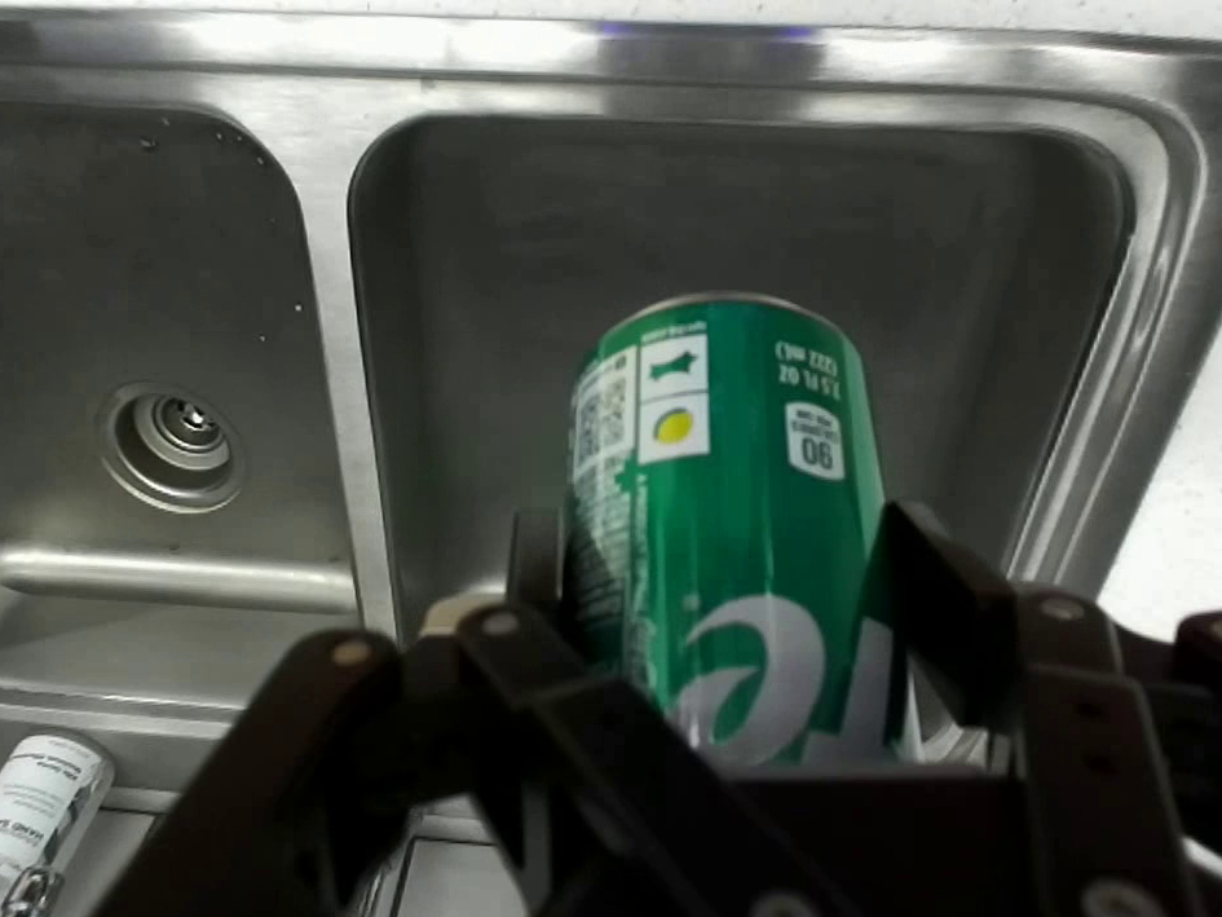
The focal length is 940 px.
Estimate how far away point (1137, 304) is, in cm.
43.2
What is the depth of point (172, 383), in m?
0.679
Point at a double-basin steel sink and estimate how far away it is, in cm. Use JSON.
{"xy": [332, 323], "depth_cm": 48.2}
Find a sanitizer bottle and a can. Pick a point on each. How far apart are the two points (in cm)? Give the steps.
Sanitizer bottle: at (20, 810), depth ≈ 63.5 cm
Can: at (750, 506), depth ≈ 14.0 cm
Difference in the image plane ≈ 45.0 cm
Depth difference = 63.5 - 14.0 = 49.5 cm
Straight-line distance = sqrt(difference in the image plane^2 + depth difference^2) = sqrt(45.0^2 + 49.5^2) = 66.9 cm
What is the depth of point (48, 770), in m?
0.663
